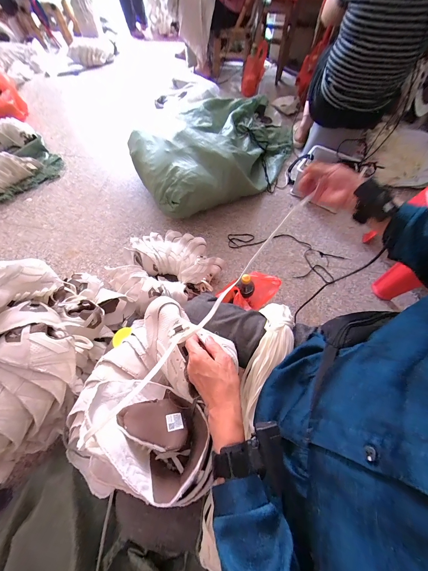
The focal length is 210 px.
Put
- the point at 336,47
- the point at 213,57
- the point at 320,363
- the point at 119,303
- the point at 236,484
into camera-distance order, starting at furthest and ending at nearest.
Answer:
1. the point at 213,57
2. the point at 336,47
3. the point at 119,303
4. the point at 320,363
5. the point at 236,484

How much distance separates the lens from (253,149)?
1.256m

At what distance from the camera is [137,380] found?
1.247 feet

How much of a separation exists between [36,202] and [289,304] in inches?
58.38

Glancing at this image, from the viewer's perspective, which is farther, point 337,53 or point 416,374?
point 337,53

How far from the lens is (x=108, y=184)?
1.278 m

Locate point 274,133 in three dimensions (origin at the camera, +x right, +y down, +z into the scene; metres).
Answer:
(0.392, -0.987, 1.388)

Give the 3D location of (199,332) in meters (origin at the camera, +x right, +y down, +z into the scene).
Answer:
(-0.026, 0.086, 0.388)

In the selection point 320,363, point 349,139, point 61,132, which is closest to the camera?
point 320,363

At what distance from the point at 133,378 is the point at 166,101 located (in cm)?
169.6

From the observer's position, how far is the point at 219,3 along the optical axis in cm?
156.8

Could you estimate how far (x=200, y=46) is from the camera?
5.618 feet

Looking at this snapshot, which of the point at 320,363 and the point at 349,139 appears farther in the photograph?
the point at 349,139

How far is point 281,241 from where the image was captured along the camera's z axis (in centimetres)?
106.7

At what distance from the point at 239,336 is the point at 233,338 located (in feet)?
0.043

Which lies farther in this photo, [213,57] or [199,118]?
[213,57]

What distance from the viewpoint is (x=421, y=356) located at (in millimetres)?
216

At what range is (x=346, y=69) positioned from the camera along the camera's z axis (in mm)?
909

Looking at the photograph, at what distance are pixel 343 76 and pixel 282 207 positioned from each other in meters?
0.577

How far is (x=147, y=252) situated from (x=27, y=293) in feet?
1.616

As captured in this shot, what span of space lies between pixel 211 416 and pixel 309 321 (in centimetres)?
73.9

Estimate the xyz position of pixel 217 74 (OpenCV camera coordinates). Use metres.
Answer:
(0.032, -2.015, 2.036)

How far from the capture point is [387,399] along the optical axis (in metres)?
0.213
